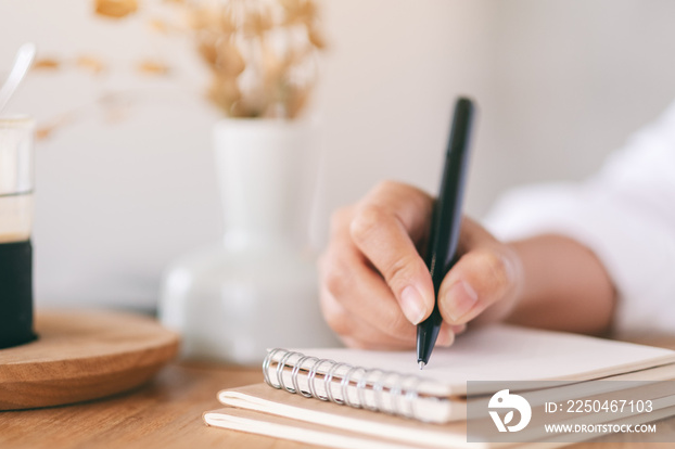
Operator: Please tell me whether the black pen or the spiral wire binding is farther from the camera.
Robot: The black pen
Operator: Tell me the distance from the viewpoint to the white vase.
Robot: 74.2 cm
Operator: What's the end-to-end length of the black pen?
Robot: 14.4 cm
